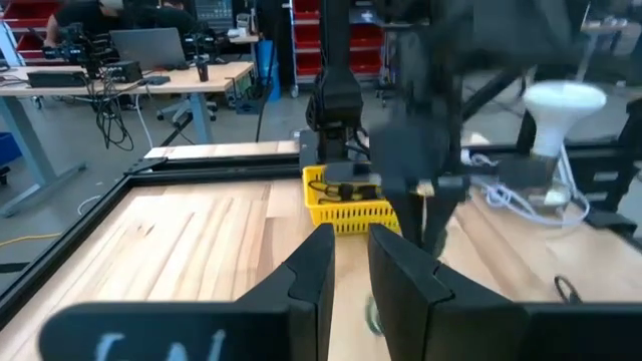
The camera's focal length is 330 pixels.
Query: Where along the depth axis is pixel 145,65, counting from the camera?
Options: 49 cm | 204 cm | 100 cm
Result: 204 cm
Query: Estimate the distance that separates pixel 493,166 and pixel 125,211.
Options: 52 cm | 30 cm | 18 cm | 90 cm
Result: 52 cm
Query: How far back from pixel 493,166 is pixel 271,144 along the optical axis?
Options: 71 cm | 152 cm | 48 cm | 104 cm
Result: 48 cm
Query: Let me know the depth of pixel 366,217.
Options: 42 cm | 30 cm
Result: 42 cm
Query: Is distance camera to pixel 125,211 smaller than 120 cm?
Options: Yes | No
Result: Yes
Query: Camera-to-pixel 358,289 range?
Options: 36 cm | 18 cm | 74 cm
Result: 36 cm
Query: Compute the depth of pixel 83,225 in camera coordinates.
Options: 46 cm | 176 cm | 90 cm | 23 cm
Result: 46 cm
